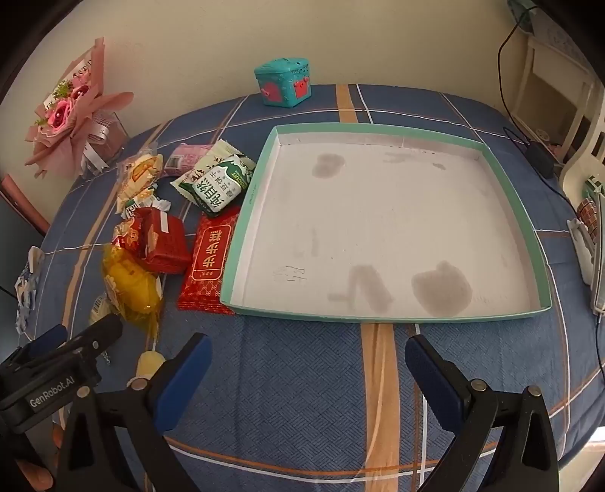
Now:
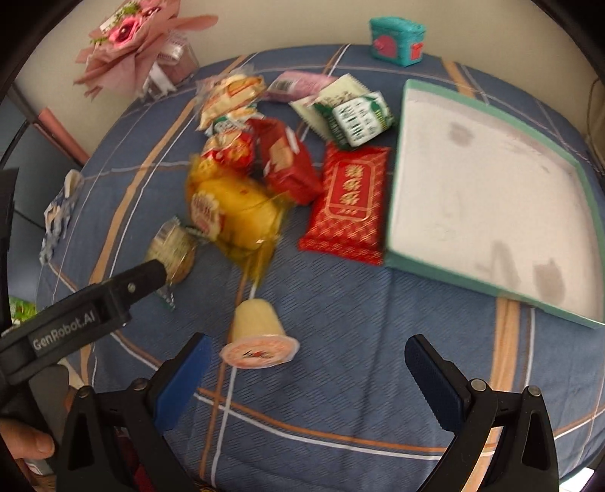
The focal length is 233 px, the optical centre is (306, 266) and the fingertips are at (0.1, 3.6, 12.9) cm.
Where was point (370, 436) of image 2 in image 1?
[250, 458]
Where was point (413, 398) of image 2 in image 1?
[278, 425]
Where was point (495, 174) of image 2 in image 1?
[364, 194]
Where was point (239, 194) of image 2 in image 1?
[128, 274]
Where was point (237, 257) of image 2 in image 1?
[139, 320]
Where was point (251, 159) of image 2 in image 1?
[139, 243]
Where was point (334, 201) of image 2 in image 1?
[198, 266]
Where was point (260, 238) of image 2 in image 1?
[147, 305]
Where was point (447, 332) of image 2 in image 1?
[302, 365]
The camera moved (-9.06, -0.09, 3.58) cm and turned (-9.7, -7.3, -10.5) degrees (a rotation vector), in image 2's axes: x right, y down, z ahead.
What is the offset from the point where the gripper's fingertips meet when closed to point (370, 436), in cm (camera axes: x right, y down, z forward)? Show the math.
In image 1: (250, 458)
Lens distortion: too large to triangulate
Estimated depth ≈ 12.1 cm
Right of the camera ≈ 4.3 cm
Down from the camera ≈ 11.3 cm
Offset = (right, down, depth) - fingertips = (4.3, 11.3, 12.1) - (0.1, 3.6, 12.9) = (4.2, 7.7, -0.8) cm
Between the fingers? no
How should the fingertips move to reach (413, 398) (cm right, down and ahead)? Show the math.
In image 1: (278, 425)
Lens distortion: too large to triangulate
Estimated depth ≈ 12.5 cm
Right of the camera ≈ 7.2 cm
Down from the camera ≈ 8.7 cm
Offset = (right, down, depth) - fingertips = (7.2, 8.7, 12.5) - (0.1, 3.6, 12.9) = (7.1, 5.1, -0.4) cm
Between the fingers? no
